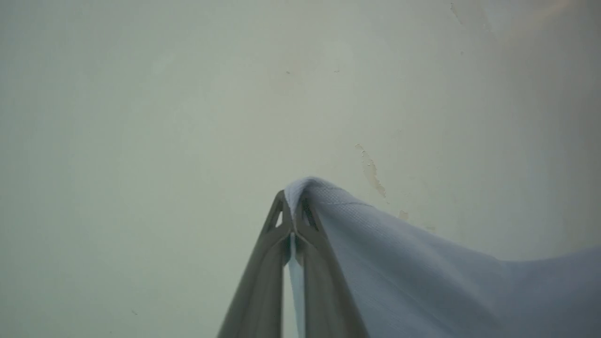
### Q: distance between point x=214, y=324 and the pale wall located at x=188, y=117?
a) 10.2in
b) 6.7in
a) 10.2in

### Q: distance between point x=118, y=244 and point x=227, y=203?
a) 5.3in
b) 3.1in
a) 5.3in

### Is it the case that point x=214, y=324 lies farther from the camera than point x=198, y=19?
a) Yes
b) No
b) No

### Which one is less deep in the scene, point x=220, y=76 or point x=118, y=244?
a) point x=118, y=244
b) point x=220, y=76
a) point x=118, y=244

### Estimate how far from the lens the pale wall located at x=188, y=117 is.
a) 25.3in
b) 12.2in
b) 12.2in

### What depth does the camera see point x=39, y=234 at?
a) 16.5in
b) 26.4in
c) 10.3in
d) 6.5in
c) 10.3in

